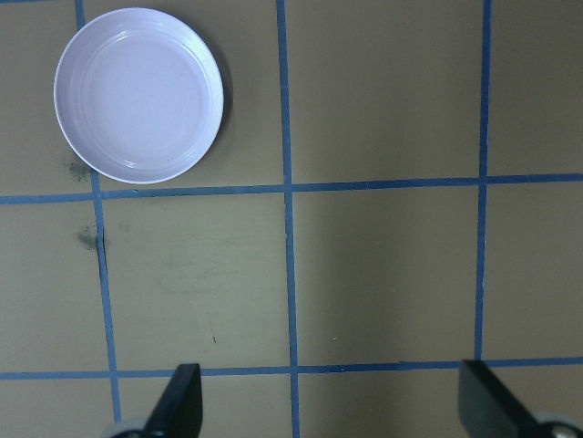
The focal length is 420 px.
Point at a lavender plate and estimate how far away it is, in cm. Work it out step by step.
Position in the image: (138, 93)
Edge pixels: (54, 95), (223, 95)
Span in pixels = 223 - 54 = 169 px
Actual span ≈ 20.0 cm
Depth = focal length * actual span / span in pixels = 420 * 20.0 / 169 = 49.7 cm
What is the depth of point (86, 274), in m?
0.544
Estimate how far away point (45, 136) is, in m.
0.523
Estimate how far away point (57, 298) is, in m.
0.549
